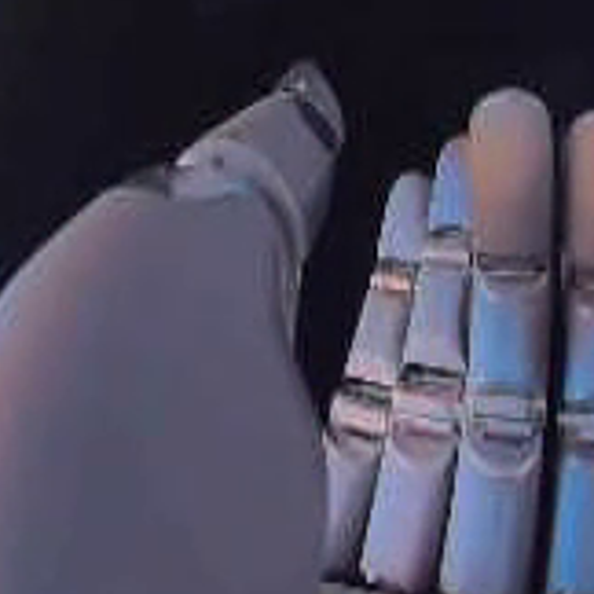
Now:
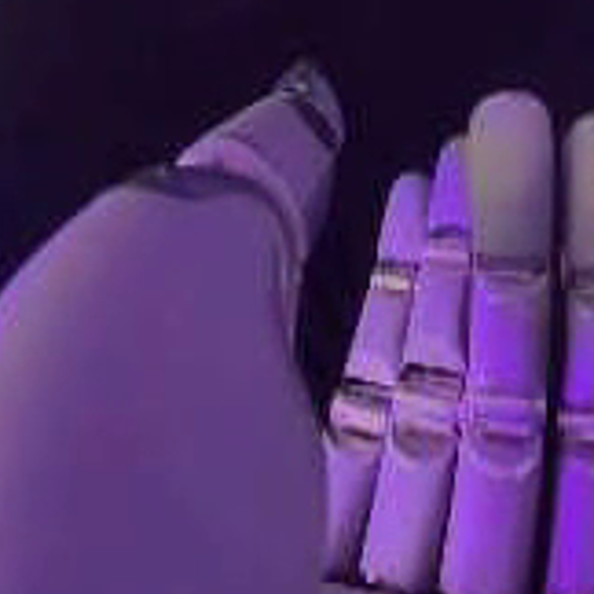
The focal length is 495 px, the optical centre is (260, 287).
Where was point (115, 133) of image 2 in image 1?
[118, 128]
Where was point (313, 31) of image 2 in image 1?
[314, 28]
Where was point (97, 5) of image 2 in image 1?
[99, 0]
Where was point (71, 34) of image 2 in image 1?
[73, 29]
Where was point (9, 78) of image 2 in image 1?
[11, 74]
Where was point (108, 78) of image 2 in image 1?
[110, 73]
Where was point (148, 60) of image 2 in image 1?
[151, 54]
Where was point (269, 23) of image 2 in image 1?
[272, 17]
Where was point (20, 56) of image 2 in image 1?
[22, 52]
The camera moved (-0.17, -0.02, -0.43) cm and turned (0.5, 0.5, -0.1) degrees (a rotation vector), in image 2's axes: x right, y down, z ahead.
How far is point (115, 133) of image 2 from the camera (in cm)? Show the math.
Match in image 1: (118, 128)
Lens distortion: too large to triangulate
Depth by eye ~ 82.0 cm
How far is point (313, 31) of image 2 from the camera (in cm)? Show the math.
Match in image 1: (314, 28)
Lens distortion: too large to triangulate
Depth by eye ~ 73.9 cm
